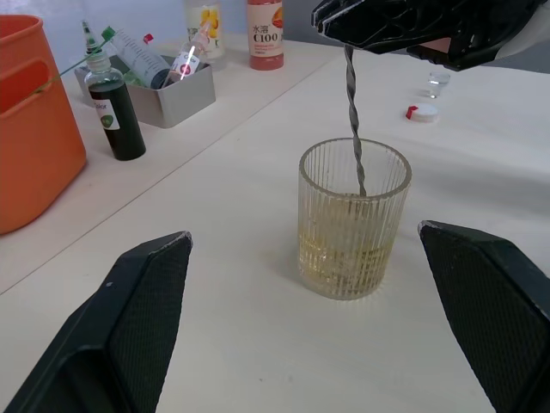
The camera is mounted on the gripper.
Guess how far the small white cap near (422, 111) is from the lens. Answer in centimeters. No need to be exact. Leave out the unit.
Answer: 44
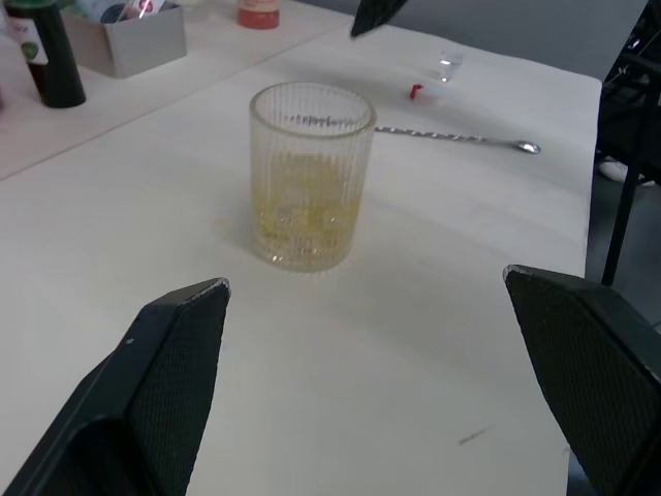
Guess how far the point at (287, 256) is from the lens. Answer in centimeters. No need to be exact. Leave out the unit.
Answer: 25
